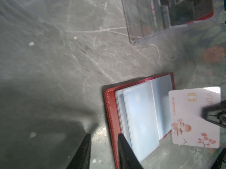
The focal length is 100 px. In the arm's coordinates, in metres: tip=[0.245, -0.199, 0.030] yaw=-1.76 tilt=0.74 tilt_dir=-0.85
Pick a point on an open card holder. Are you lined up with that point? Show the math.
Open card holder: at (111, 114)
Spot straight below the gripper: (96, 133)
Offset right in the picture ≈ 0.016 m
Offset up in the picture ≈ 0.019 m
Picture right, in the arm's axes = (cos(yaw), sin(yaw)) = (cos(-1.76), sin(-1.76)) = (-0.188, -0.982)
Picture up, in the arm's axes = (-sin(yaw), cos(yaw)) = (0.982, -0.188)
Move = offset right × picture right + offset up × picture up = 0.016 × (-0.188, -0.982) + 0.019 × (0.982, -0.188) = (0.016, -0.019) m
Goal = tip + move = (0.245, -0.199) + (0.016, -0.019) = (0.261, -0.218) m
Length of the move = √(0.016² + (-0.019)²) = 0.025 m
Lined up (within 0.02 m)? 0.025 ≥ 0.02, so no
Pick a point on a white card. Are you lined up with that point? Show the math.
White card: at (192, 116)
Spot straight below the gripper: (96, 133)
Offset right in the picture ≈ 0.131 m
Offset up in the picture ≈ 0.011 m
Picture right, in the arm's axes = (cos(yaw), sin(yaw)) = (cos(-1.76), sin(-1.76)) = (-0.188, -0.982)
Picture up, in the arm's axes = (-sin(yaw), cos(yaw)) = (0.982, -0.188)
Move = offset right × picture right + offset up × picture up = 0.131 × (-0.188, -0.982) + 0.011 × (0.982, -0.188) = (-0.014, -0.131) m
Goal = tip + move = (0.245, -0.199) + (-0.014, -0.131) = (0.231, -0.330) m
Length of the move = √((-0.014)² + (-0.131)²) = 0.132 m
Lined up (within 0.02 m)? 0.132 ≥ 0.02, so no
